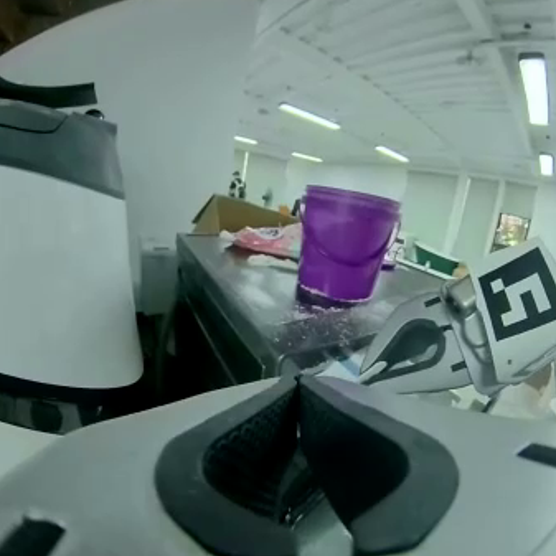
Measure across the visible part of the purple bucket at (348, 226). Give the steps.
Real size ≈ 12.7 cm
Edges: (303, 241), (385, 250)
Size in pixels = sqrt((385 - 303)^2 + (250 - 241)^2) = 82 px
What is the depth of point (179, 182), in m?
1.37
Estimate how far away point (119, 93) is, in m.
1.02
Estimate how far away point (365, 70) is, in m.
2.44
